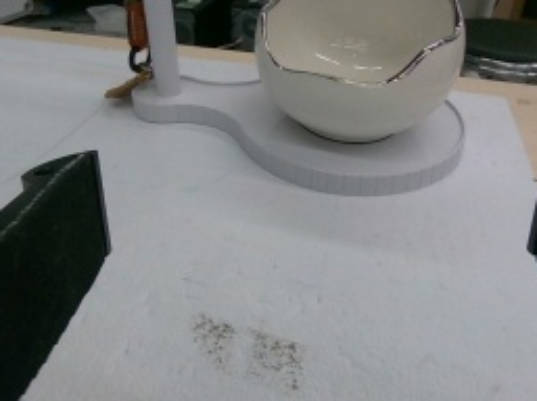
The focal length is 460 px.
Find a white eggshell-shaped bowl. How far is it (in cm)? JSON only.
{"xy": [360, 46], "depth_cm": 32.5}
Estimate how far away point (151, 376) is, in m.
0.18
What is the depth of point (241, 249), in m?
0.24
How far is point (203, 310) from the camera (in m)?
0.21
